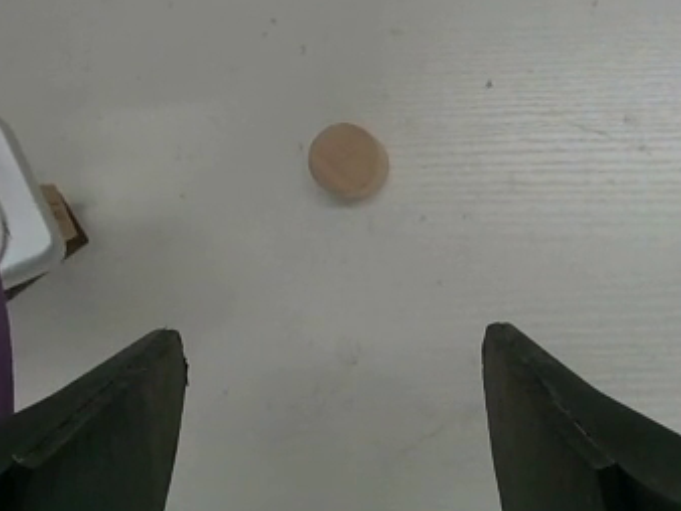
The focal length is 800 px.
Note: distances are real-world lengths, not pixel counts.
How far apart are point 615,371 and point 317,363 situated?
127 mm

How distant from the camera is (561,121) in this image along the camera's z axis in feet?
1.094

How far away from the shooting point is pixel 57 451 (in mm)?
89

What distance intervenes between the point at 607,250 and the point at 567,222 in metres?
0.020

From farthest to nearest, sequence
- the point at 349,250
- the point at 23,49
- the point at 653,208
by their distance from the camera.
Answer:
the point at 23,49 → the point at 349,250 → the point at 653,208

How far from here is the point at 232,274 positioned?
1.190 ft

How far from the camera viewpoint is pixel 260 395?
36.0 cm

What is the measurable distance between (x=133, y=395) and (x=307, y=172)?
0.806 ft

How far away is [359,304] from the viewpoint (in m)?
0.351

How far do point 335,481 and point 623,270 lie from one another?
0.154 m

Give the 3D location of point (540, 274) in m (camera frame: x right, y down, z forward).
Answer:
(0.085, 0.008, 0.335)

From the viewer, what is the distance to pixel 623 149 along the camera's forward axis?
1.077 ft

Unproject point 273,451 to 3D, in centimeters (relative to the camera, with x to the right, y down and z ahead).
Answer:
(-3.0, 8.8, 35.9)

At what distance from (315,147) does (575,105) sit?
0.365 feet

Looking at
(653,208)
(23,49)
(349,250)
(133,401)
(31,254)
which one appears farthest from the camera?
(23,49)

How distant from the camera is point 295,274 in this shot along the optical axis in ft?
1.171

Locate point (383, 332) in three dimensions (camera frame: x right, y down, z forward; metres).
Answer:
(0.019, 0.034, 0.349)

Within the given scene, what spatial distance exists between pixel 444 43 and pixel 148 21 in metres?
0.139

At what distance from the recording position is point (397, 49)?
13.68 inches

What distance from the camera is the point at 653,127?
0.326 m

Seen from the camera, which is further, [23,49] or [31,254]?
[23,49]

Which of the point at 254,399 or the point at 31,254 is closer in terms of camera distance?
the point at 31,254
